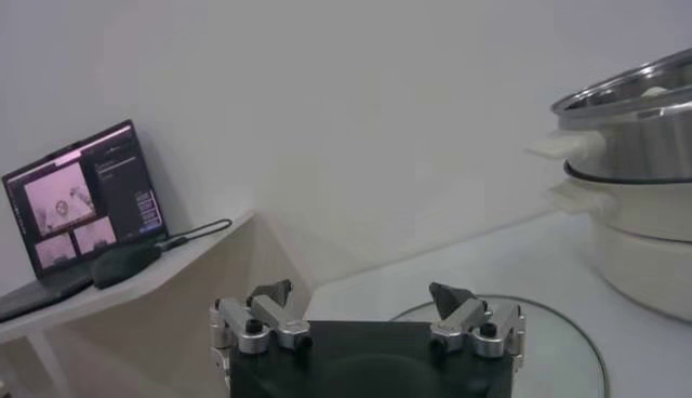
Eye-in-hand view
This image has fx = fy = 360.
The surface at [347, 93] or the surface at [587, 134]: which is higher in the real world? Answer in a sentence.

The surface at [347, 93] is higher.

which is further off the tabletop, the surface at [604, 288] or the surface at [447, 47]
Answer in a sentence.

It's the surface at [447, 47].

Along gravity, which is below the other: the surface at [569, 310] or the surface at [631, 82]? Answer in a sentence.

It's the surface at [569, 310].

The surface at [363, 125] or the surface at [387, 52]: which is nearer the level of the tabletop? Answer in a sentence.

The surface at [363, 125] is lower.

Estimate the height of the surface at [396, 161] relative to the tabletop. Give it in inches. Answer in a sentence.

Its height is 7.5 in.

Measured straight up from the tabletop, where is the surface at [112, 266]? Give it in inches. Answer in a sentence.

It's 9.4 in up.

